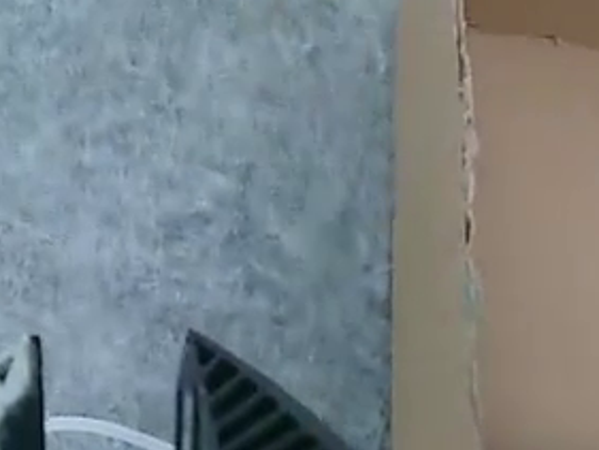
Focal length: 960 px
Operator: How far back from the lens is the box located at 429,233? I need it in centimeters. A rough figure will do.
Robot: 25 cm.
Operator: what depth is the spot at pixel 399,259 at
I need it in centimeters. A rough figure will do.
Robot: 26 cm.
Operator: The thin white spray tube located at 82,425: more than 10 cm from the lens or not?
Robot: Yes.
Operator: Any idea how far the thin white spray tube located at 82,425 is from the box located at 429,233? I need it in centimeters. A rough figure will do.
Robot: 10 cm.
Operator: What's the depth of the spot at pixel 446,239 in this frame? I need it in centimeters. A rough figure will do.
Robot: 24 cm.
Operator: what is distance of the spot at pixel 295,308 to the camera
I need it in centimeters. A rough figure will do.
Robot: 24 cm.
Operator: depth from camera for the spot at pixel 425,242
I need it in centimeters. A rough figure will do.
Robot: 25 cm.
